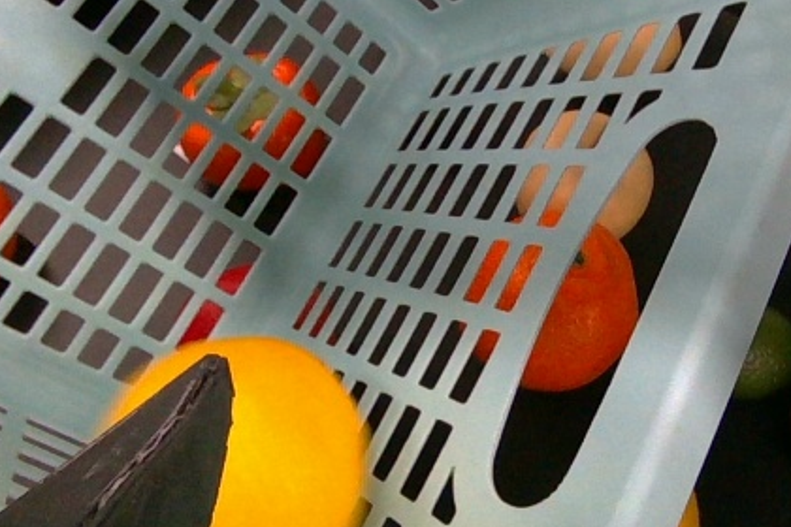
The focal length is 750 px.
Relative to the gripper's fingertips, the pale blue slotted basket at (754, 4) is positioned 7.2 cm right, 1.6 cm up and 14.0 cm forward.
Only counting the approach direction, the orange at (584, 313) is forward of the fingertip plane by 23.2 cm.
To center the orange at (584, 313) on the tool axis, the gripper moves 4.9 cm right and 16.4 cm down.
